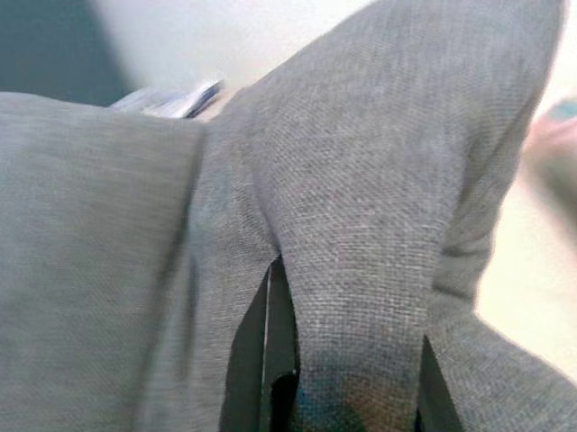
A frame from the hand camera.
How far away does the grey cloth at pixel (x=351, y=270) sit from the point where this was shot in cm? Roughly is fine.
Answer:
About 7 cm.
Need the farther of the spot at pixel (x=326, y=354) and the spot at pixel (x=137, y=328) from the camera.
Answer:
The spot at pixel (x=137, y=328).
Tell me if the spot at pixel (x=370, y=347) is farther away than the spot at pixel (x=228, y=187). (yes/no)
Answer:
No.
